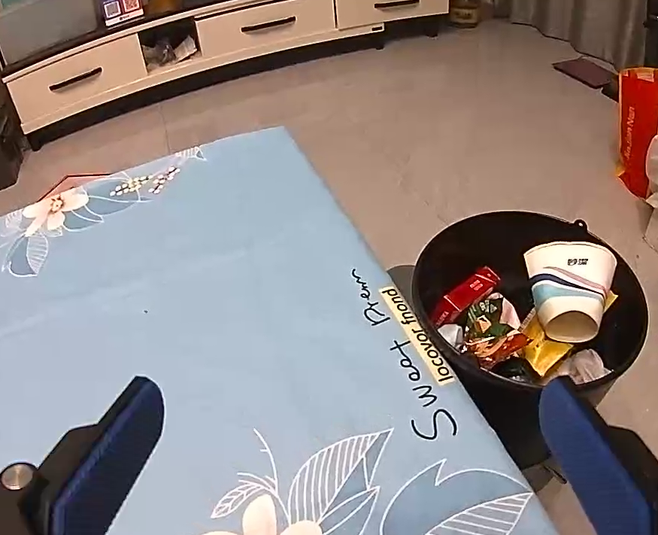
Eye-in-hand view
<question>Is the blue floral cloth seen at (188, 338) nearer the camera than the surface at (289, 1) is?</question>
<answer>Yes.</answer>
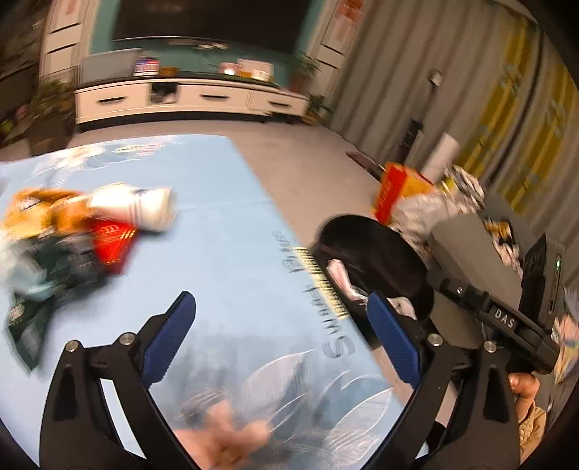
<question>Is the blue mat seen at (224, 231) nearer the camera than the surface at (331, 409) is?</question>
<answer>No.</answer>
